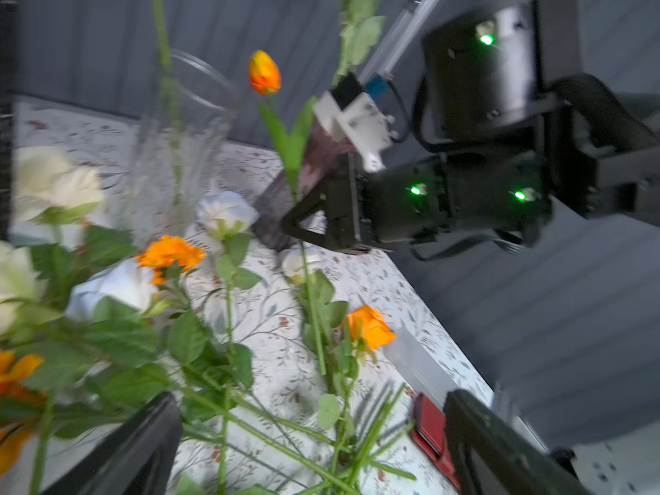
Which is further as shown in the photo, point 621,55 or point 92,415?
point 621,55

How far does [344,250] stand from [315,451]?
22.5 cm

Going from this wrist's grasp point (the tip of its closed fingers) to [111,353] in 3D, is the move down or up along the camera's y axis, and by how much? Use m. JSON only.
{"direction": "down", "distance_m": 0.029}

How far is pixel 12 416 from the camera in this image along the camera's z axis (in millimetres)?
160

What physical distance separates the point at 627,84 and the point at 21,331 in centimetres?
83.0

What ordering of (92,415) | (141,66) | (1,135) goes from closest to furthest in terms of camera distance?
(1,135) < (92,415) < (141,66)

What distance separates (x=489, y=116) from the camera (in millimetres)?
161

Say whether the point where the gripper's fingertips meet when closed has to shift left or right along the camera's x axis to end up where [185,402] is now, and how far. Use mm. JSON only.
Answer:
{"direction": "left", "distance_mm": 118}

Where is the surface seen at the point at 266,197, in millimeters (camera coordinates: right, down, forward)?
(-105, -76, 445)

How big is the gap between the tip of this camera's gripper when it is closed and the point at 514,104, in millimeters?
173

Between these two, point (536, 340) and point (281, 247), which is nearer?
point (281, 247)

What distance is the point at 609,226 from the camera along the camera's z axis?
52.2 cm

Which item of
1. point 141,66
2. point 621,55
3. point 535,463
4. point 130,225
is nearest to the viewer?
point 535,463

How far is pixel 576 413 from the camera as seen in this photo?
1.890ft

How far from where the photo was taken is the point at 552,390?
593 mm

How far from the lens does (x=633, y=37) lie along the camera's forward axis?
1.587 feet

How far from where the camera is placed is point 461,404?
0.089 meters

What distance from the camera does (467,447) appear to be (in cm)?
8.6

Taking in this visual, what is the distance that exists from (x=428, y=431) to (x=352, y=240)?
0.330 meters

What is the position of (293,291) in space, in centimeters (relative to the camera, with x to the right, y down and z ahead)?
(-5.8, 6.4, 42.7)

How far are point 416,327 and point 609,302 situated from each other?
1.094 ft

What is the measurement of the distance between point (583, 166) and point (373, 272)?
0.473 metres

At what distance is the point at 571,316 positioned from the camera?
566mm

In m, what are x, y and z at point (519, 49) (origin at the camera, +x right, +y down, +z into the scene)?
(0.095, -0.094, 0.148)

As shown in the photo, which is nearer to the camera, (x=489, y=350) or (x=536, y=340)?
(x=536, y=340)

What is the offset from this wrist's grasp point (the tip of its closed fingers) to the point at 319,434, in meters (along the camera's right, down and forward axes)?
(-0.005, 0.137, 0.201)

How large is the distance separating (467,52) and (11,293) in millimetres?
323
